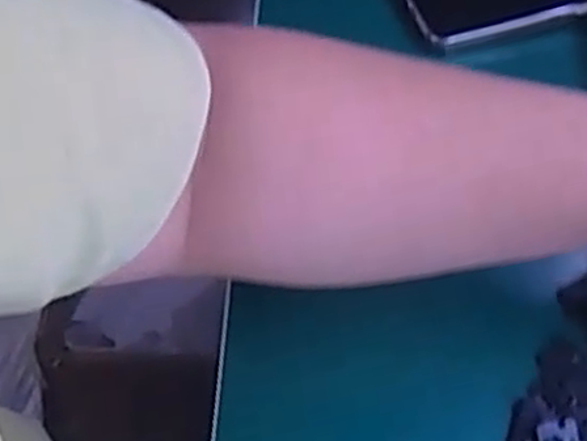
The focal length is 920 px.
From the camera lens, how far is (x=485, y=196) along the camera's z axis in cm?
33.2

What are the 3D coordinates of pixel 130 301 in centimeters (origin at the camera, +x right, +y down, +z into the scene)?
(-13.0, 6.5, 73.9)

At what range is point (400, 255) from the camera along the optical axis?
0.353 meters

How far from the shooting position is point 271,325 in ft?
1.190

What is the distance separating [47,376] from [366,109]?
50.4cm

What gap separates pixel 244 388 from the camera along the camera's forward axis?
35.8 cm

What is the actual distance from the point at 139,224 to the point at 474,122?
0.121 m

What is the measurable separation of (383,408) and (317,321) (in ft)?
0.142

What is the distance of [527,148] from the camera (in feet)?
1.047

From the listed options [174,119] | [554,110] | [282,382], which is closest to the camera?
[174,119]

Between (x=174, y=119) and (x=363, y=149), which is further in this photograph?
(x=363, y=149)

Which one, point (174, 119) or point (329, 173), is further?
point (329, 173)

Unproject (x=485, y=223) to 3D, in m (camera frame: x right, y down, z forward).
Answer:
(0.072, 0.001, 0.340)

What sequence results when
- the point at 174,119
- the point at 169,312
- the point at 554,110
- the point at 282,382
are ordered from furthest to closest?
the point at 169,312 > the point at 282,382 > the point at 554,110 > the point at 174,119

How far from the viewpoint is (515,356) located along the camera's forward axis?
1.245 ft

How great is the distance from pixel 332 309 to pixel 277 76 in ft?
0.326

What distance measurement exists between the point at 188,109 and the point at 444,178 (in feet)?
0.326

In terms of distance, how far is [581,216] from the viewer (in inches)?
13.09

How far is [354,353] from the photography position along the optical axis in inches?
14.36

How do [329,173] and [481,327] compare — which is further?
[481,327]

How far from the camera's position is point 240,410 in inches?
14.01

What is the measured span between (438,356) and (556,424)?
0.053 metres

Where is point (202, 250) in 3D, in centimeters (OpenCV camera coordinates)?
(-3.3, 1.1, 34.1)
